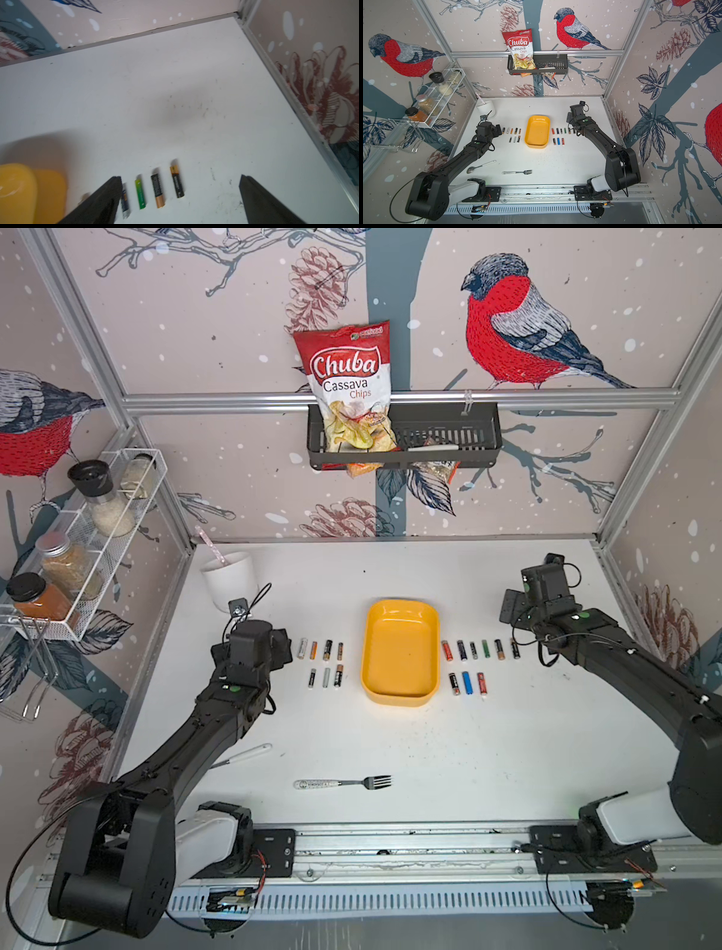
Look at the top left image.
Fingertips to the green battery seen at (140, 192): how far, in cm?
Measured at the fingertips, my distance to the green battery seen at (140, 192) is 15.7 cm.
